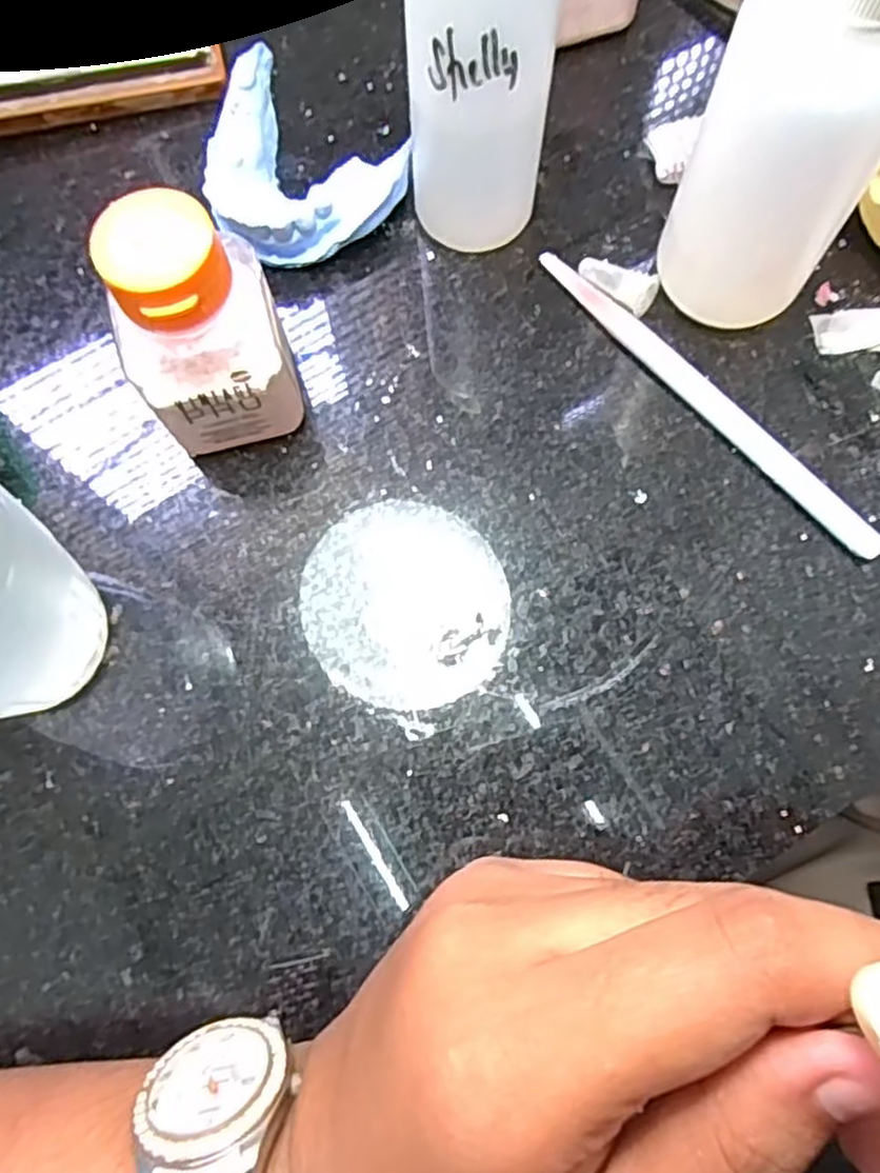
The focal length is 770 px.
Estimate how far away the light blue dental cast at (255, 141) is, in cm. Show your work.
Opposite edges: (230, 69), (407, 191)
Real size ≈ 7.1 cm
Apparent size = √((407 − 230)² + (191 − 69)²) = 215 px
Depth = focal length × real size / apparent size = 770 × 7.1 / 215 = 25.4 cm
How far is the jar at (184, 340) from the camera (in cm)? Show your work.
Opposite edges: (148, 187), (236, 448)
Real size ≈ 7.5 cm
Apparent size = √((236 − 148)² + (448 − 187)²) = 275 px
Depth = focal length × real size / apparent size = 770 × 7.5 / 275 = 21.0 cm
